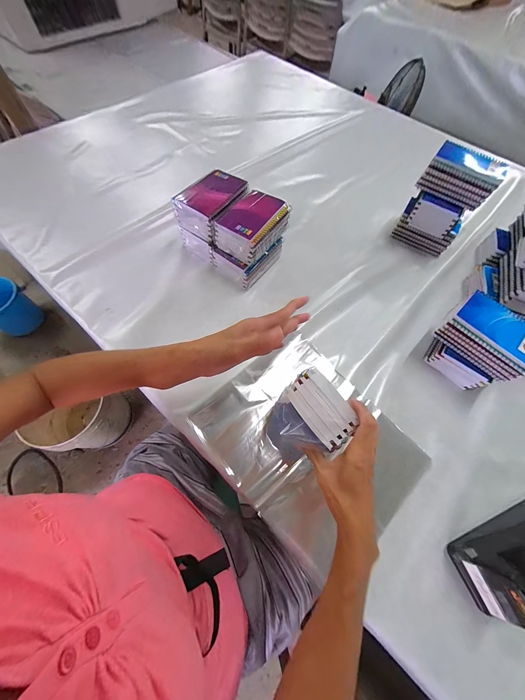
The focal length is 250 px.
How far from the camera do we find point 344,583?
24.2cm

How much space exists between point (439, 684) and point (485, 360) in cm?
44.3

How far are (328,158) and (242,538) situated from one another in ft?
3.480

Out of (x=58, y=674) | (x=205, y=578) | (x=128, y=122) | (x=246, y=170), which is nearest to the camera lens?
(x=58, y=674)

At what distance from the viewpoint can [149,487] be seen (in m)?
0.440

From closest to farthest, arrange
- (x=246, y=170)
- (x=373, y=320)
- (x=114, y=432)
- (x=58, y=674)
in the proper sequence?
(x=58, y=674) → (x=373, y=320) → (x=246, y=170) → (x=114, y=432)

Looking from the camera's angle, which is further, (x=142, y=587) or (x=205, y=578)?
(x=205, y=578)

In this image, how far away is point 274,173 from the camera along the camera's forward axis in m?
0.715

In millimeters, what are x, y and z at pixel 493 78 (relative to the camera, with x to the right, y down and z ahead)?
(1188, -1400, 1267)

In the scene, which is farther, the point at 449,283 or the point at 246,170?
the point at 246,170

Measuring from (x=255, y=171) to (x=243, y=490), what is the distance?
787mm

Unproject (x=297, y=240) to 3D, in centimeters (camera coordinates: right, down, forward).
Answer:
(9.1, -28.2, 63.5)

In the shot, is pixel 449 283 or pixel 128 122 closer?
pixel 449 283

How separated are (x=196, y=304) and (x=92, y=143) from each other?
689 mm

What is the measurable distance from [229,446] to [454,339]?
1.381 feet

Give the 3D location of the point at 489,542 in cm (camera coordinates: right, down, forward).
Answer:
(30.9, 26.1, 33.4)

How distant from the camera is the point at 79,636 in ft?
0.522

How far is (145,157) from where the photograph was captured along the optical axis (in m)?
0.701

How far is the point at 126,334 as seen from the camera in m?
0.486

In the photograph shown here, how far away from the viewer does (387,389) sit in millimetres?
460

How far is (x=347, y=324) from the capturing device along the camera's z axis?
0.489m

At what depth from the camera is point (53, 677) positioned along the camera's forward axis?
13.5cm

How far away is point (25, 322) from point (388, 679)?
1965 mm
